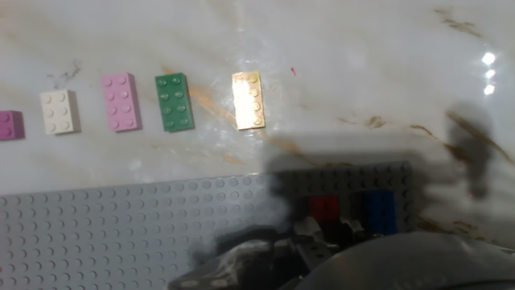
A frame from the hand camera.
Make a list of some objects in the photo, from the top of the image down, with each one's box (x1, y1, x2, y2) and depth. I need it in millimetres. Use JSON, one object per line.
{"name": "gold lego brick", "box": [233, 72, 266, 130], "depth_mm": 212}
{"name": "green lego brick", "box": [155, 73, 195, 132], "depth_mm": 210}
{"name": "pink lego brick", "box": [101, 73, 142, 132], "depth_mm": 209}
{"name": "white lego brick", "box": [40, 90, 80, 135], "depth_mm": 209}
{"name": "pink lego brick", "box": [0, 110, 25, 140], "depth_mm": 209}
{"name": "gray lego baseplate", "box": [0, 163, 415, 290], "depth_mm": 218}
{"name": "blue lego brick", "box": [364, 191, 398, 235], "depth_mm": 211}
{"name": "red lego brick", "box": [308, 197, 340, 222], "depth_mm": 213}

